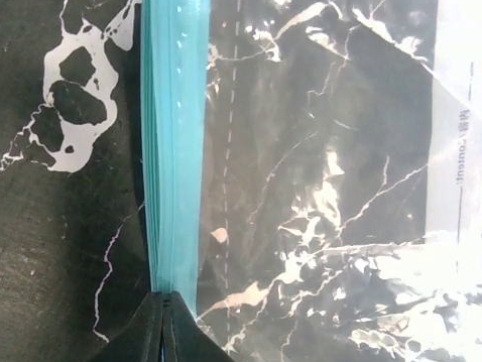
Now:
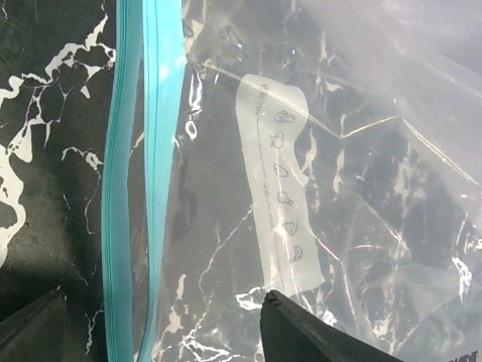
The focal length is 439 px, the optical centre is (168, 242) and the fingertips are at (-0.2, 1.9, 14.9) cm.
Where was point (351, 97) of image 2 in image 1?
out of view
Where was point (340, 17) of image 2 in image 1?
out of view
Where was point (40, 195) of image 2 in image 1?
[137, 90]
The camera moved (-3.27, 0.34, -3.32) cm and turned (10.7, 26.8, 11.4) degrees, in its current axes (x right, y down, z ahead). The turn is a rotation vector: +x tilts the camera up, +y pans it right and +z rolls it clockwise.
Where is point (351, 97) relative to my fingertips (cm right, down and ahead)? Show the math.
Match in image 1: out of view, so can't triangulate
Depth by eye ≈ 28.8 cm
Right of the camera = (x - centre x) · depth / focal length = (351 - 168) · 28.8 / 439 = 12.0 cm
Down from the camera = (y - centre y) · depth / focal length = (97 - 242) · 28.8 / 439 = -9.5 cm
Offset = (right, down, depth) - fingertips = (12.0, -9.5, 28.8) - (-0.2, 1.9, 14.9) = (12.2, -11.4, 13.9) cm
Between the fingers? no
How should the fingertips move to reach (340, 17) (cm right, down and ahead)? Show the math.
Match in image 1: out of view, so can't triangulate
Depth by eye ≈ 26.2 cm
Right of the camera ≈ 10.4 cm
Down from the camera ≈ -13.6 cm
Offset = (right, down, depth) - fingertips = (10.4, -13.6, 26.2) - (-0.2, 1.9, 14.9) = (10.6, -15.5, 11.3) cm
Between the fingers? no
